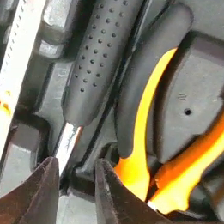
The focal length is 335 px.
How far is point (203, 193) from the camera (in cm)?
17.8
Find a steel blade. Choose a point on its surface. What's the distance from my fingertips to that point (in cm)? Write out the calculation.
Where the fingertips would meet: at (76, 168), depth ~ 14.9 cm
Steel blade: at (25, 50), depth ~ 14.2 cm
Ahead = object depth - fingertip depth = 14.2 - 14.9 = -0.7 cm
Right of the fingertips ~ -2.2 cm
Down from the fingertips ~ -5.1 cm
Straight-line distance = sqrt(ahead**2 + right**2 + down**2) = sqrt((-0.7)**2 + (-2.2)**2 + (-5.1)**2) = 5.6 cm
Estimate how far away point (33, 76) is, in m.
0.16
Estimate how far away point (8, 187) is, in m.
0.17
